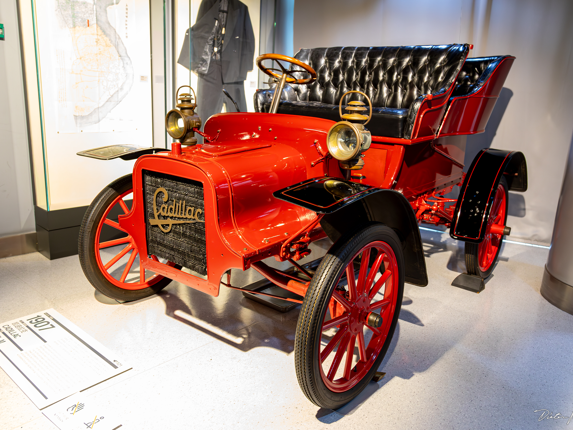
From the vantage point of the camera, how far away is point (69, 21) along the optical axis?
3149mm

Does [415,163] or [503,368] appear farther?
[415,163]

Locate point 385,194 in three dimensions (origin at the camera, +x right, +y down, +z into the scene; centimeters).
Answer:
(45, -9, 196)

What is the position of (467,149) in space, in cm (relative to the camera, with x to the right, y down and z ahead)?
(184, -67, 435)

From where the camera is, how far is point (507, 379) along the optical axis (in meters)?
2.07

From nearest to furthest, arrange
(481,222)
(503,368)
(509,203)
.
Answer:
(503,368), (481,222), (509,203)

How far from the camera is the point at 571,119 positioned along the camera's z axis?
149 inches

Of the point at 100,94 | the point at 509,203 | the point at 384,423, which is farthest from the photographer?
the point at 509,203

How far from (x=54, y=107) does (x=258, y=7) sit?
99.7 inches

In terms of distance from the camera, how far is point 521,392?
1.98 m

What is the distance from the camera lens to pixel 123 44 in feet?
11.5

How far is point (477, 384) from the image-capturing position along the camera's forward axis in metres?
2.02

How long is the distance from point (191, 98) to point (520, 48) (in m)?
3.22

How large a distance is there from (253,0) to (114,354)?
154 inches

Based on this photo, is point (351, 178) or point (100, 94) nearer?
point (351, 178)

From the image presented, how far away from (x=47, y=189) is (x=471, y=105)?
3133mm

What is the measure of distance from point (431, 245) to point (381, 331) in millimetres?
2173

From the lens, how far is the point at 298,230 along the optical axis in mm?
2029

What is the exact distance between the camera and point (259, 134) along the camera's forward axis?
7.94ft

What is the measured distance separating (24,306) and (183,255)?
47.8 inches

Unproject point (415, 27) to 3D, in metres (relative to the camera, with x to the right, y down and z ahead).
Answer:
(1.31, -1.90, 4.36)

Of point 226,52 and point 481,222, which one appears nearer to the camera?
point 481,222

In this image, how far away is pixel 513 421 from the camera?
179 centimetres
